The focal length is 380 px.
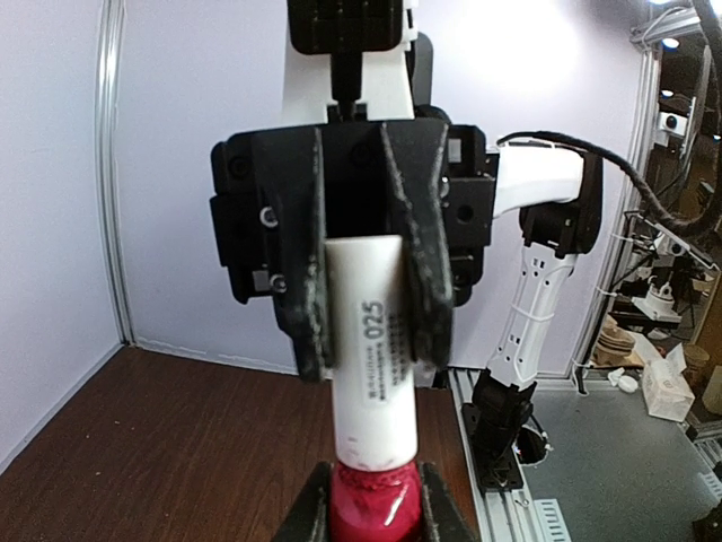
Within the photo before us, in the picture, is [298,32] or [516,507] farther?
[516,507]

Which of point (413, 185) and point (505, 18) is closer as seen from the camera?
point (413, 185)

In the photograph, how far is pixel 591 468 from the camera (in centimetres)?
50.7

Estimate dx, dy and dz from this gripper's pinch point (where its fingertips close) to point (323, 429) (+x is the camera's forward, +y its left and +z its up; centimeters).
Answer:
(48.8, 7.8, -18.5)

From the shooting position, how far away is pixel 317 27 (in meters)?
0.091

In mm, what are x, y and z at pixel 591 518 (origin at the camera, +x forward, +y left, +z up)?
(413, -319, -341)

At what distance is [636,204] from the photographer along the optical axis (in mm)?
579

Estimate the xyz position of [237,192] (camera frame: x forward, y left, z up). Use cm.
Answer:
(11.6, 4.3, 2.9)

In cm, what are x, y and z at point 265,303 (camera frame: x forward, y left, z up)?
(71.5, 20.3, -4.0)

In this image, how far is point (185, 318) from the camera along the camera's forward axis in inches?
29.23

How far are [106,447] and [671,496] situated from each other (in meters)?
0.916

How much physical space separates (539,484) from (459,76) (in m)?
0.658

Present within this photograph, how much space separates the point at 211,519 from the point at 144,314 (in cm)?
52.0

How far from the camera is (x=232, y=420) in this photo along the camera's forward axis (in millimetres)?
572

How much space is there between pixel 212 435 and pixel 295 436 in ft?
0.436

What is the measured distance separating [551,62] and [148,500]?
913 mm

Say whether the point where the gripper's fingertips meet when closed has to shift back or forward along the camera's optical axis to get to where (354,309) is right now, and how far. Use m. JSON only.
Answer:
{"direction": "back", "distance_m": 0.029}

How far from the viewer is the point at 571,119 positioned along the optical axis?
56.0cm

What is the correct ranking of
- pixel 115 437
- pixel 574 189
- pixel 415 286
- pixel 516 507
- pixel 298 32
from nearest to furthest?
1. pixel 415 286
2. pixel 298 32
3. pixel 574 189
4. pixel 516 507
5. pixel 115 437

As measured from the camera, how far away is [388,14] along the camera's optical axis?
0.090 m

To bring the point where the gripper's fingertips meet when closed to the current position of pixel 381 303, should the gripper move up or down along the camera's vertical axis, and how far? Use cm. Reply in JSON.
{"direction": "up", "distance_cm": 4.9}

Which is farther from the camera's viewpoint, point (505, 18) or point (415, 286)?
point (505, 18)

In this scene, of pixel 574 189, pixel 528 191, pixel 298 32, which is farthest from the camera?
pixel 574 189

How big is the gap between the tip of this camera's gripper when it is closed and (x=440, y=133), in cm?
9.6

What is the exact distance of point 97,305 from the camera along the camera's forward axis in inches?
25.71

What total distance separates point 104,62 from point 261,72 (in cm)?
34.6

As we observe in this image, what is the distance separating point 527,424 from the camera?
0.613 meters
